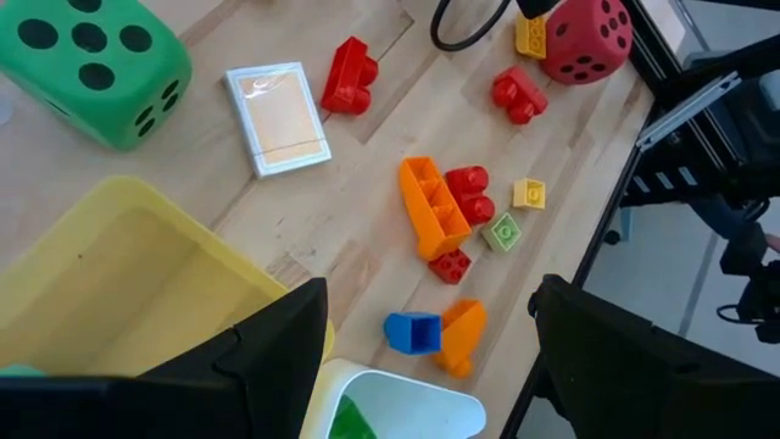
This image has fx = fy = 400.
To separate the red block located at column 356, row 68 from the green block located at column 502, row 232 by inserting the gripper between them, on which side of the green block located at column 502, row 232 does it enter in the image, right or left?

left

Suppose the frame gets spun around a half turn. Would the green block located at column 502, row 232 then be to the right or left of the green die located at column 93, row 55?

left

Which arrow key, right or left, moves a cursor on this image from the green die located at column 93, row 55 toward the red block located at column 356, row 68?

right

Suppose a depth sensor's output is colored so far things are bright and near things are dark. Which of the green die located at column 93, row 55 or the green block located at column 502, row 232 shows up darker?

the green die

If you index the photo as a matrix with rows counted from the top, does the green die located at column 93, row 55 sit in a later row than the green block located at column 502, row 232?

no

